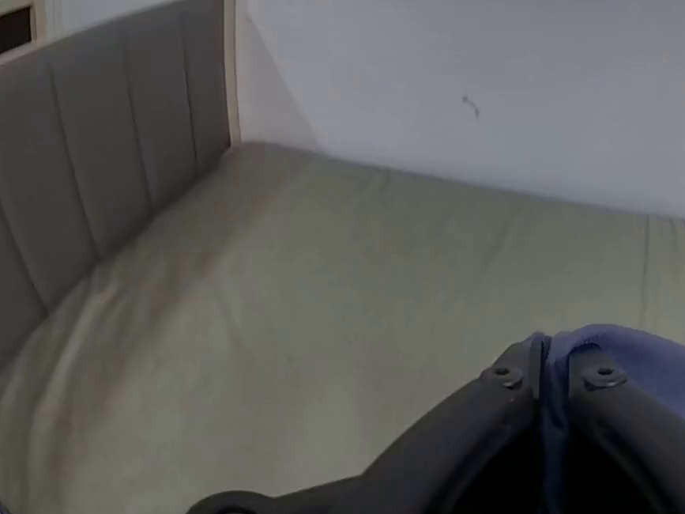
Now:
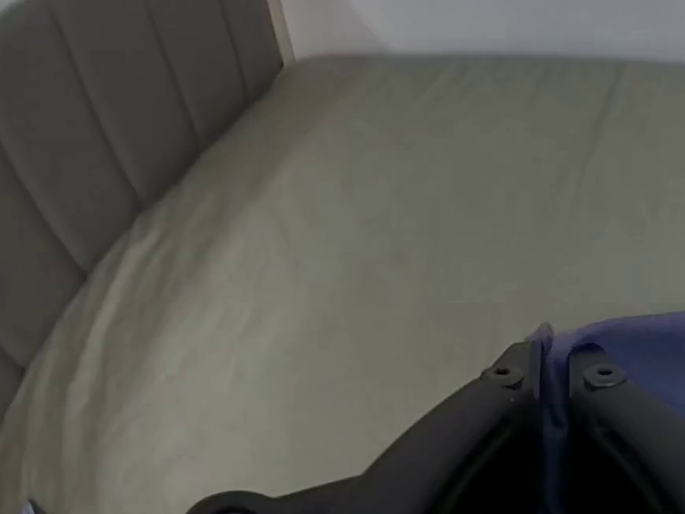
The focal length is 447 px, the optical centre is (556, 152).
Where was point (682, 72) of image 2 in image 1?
[573, 208]
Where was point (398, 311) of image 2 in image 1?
[318, 389]
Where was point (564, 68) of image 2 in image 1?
[472, 193]
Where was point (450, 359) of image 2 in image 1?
[355, 430]
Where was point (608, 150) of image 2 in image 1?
[495, 277]
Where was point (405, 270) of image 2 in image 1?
[324, 358]
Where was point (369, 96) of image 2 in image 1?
[304, 195]
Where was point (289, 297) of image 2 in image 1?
[232, 366]
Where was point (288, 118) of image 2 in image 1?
[233, 201]
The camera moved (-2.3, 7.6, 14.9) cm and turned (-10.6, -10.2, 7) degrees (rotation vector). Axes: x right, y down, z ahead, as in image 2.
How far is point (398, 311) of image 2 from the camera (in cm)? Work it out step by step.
Same point in image 1: (318, 389)
Lens distortion: too large to triangulate
Depth ≈ 38.9 cm
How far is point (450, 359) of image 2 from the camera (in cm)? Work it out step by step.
Same point in image 1: (355, 430)
Lens distortion: too large to triangulate
Depth ≈ 35.3 cm
